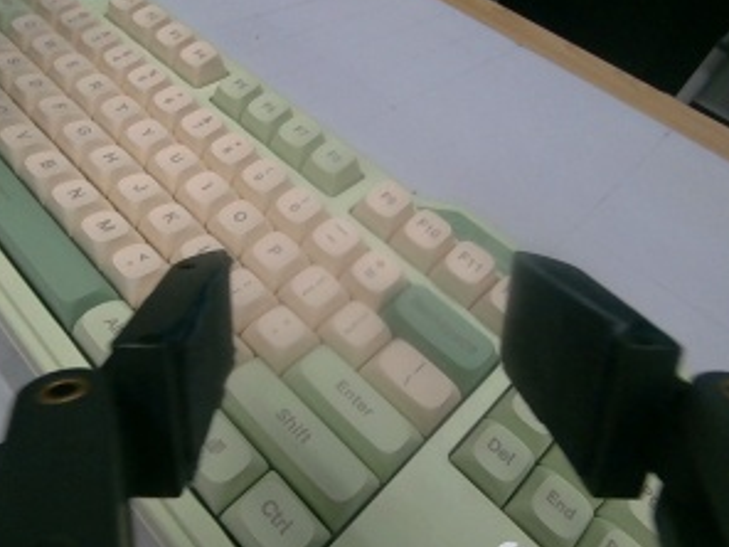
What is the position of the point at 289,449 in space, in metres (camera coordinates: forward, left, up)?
(0.138, 0.020, -0.046)

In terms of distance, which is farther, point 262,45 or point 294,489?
point 262,45

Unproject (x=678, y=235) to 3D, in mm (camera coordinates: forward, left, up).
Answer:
(291, -163, 20)

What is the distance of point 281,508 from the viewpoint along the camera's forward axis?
130mm

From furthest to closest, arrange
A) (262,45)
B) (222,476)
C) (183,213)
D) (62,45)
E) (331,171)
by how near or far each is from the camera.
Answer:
(262,45) > (62,45) > (331,171) > (183,213) > (222,476)

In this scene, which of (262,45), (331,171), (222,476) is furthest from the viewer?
(262,45)

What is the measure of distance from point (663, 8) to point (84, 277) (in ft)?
5.498

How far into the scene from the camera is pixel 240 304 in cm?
16.4

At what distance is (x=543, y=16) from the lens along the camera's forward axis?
1.636 m

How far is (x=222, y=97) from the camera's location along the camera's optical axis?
223 mm

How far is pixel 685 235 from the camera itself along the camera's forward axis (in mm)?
292

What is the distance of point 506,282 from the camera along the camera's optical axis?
0.597 feet

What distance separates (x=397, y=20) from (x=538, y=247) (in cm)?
21.9

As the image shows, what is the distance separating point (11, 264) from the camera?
0.163 meters

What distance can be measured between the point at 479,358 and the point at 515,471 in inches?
1.32

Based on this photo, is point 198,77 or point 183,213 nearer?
point 183,213

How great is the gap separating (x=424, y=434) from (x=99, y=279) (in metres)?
0.108

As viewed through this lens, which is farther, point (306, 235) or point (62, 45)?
point (62, 45)

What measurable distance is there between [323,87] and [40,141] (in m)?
0.164

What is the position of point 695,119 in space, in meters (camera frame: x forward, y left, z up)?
(0.413, -0.245, 0.114)

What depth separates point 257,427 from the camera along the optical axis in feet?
0.463

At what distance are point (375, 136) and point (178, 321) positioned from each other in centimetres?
23.3

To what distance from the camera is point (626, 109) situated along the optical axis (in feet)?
1.213
